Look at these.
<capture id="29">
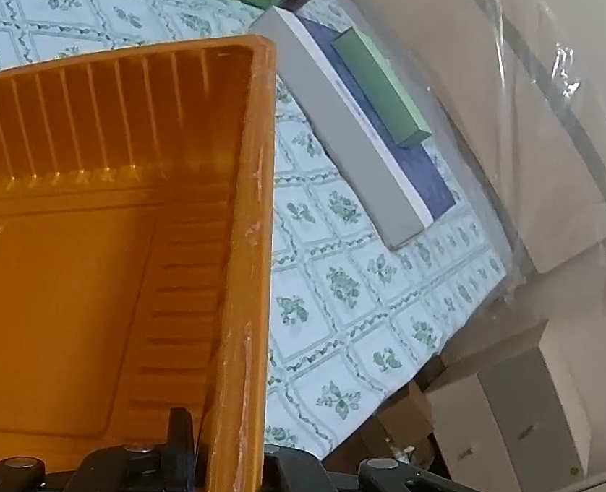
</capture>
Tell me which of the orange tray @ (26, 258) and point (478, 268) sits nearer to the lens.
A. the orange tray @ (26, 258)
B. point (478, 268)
A. the orange tray @ (26, 258)
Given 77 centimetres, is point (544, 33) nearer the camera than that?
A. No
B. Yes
A. No
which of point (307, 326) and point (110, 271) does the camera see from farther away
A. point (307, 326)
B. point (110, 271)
A. point (307, 326)
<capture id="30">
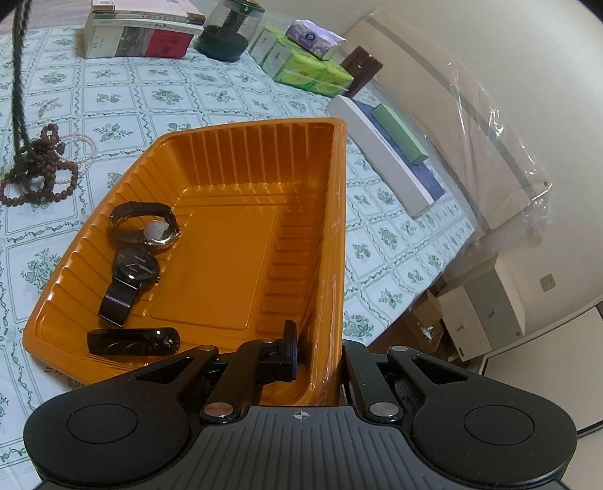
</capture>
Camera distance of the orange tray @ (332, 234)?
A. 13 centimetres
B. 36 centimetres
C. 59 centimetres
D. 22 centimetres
A. 13 centimetres
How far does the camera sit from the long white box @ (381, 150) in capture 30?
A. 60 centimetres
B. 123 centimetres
A. 60 centimetres
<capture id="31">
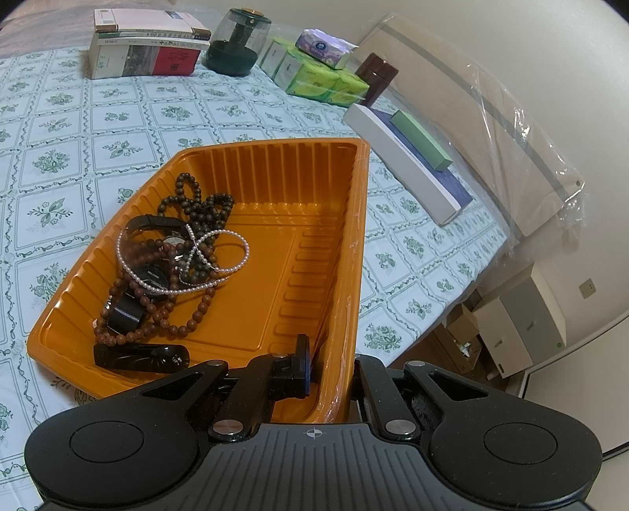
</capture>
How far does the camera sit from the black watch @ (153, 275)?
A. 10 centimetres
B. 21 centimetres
B. 21 centimetres
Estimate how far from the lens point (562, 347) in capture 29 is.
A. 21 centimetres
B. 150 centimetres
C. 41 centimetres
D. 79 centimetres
B. 150 centimetres
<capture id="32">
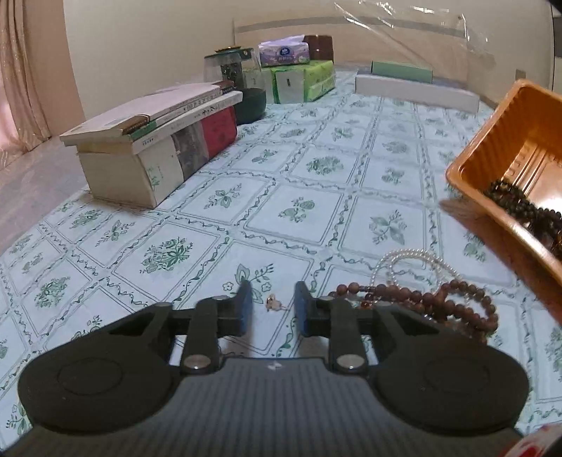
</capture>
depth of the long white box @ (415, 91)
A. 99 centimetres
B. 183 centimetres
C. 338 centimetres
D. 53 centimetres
D. 53 centimetres
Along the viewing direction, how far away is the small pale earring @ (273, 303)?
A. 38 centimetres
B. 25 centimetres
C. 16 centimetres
C. 16 centimetres
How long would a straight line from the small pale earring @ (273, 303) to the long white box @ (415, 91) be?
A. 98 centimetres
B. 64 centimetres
B. 64 centimetres
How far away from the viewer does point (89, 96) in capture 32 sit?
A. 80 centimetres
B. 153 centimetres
A. 80 centimetres
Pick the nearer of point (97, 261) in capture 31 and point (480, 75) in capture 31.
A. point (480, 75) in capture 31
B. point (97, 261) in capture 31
B. point (97, 261) in capture 31
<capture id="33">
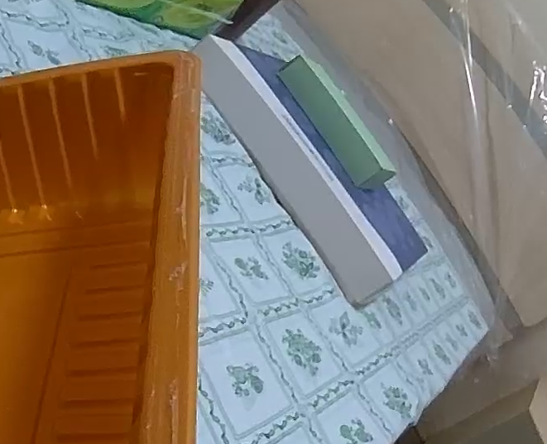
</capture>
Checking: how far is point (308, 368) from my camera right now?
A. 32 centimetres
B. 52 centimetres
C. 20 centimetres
B. 52 centimetres
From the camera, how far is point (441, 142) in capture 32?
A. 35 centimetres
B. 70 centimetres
A. 35 centimetres
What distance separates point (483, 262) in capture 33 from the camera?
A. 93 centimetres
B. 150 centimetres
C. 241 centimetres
B. 150 centimetres
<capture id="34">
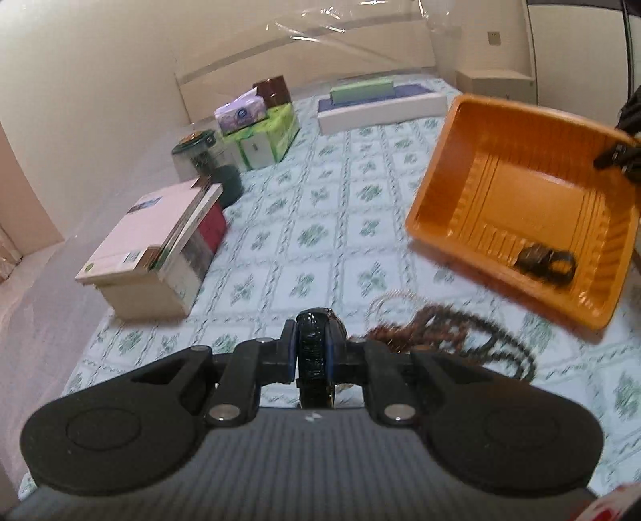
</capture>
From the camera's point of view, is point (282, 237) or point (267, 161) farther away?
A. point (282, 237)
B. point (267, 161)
B. point (267, 161)
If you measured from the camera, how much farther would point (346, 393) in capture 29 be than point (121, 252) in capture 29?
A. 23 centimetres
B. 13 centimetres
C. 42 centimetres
A. 23 centimetres
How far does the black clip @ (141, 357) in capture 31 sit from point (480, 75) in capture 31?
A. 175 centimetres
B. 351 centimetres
A. 175 centimetres
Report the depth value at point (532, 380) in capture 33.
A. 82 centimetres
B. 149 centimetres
B. 149 centimetres
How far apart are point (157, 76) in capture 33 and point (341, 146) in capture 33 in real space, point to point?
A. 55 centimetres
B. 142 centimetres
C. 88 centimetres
A. 55 centimetres
